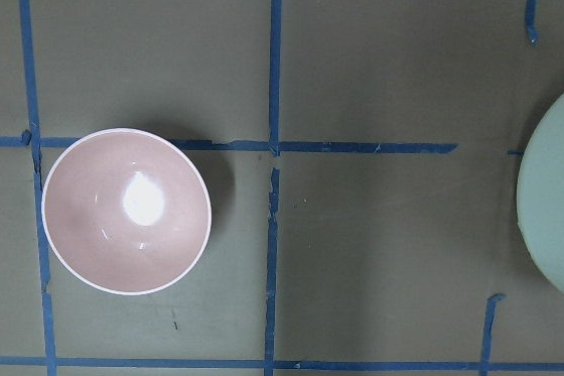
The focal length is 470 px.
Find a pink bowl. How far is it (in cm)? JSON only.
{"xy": [126, 203], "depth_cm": 47.5}
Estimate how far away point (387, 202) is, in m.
0.48
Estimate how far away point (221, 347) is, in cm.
51.3
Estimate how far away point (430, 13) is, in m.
0.45
